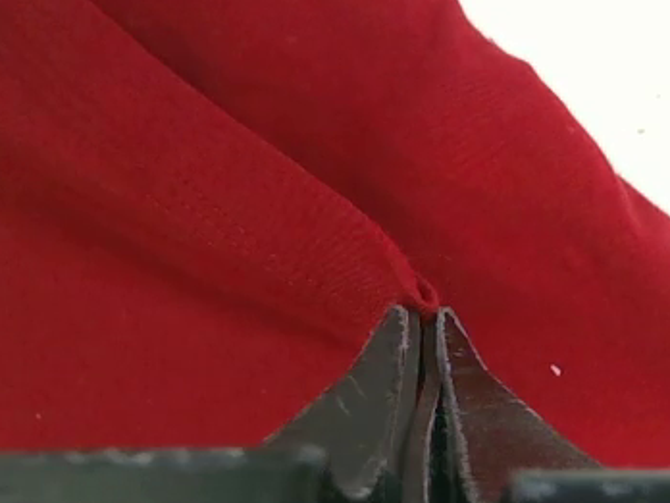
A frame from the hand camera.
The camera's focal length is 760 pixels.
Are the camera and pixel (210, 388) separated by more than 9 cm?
Yes
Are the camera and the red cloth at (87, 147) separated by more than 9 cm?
Yes
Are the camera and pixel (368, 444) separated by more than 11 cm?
No
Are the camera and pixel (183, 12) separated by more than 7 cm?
Yes
